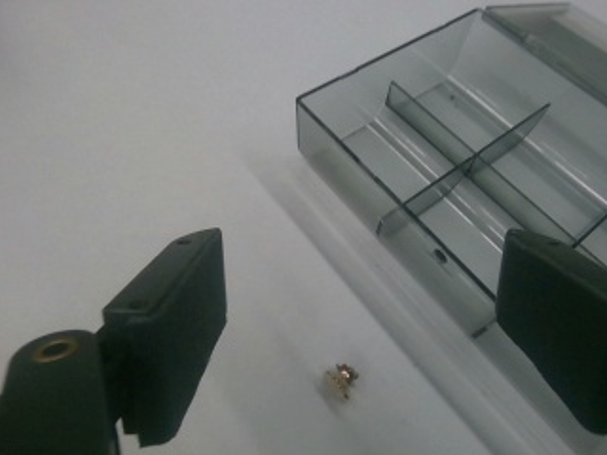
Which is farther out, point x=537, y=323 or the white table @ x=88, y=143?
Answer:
The white table @ x=88, y=143 is further.
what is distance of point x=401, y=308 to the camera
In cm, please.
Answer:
Roughly 17.8 cm.
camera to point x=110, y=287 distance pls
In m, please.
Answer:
Roughly 0.180 m from the viewpoint.
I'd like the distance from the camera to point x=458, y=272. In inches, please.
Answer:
It's 5.6 in away.
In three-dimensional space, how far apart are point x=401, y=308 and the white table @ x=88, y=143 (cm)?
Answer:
Roughly 17.9 cm.
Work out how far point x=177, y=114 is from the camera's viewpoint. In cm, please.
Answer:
About 23.0 cm from the camera.
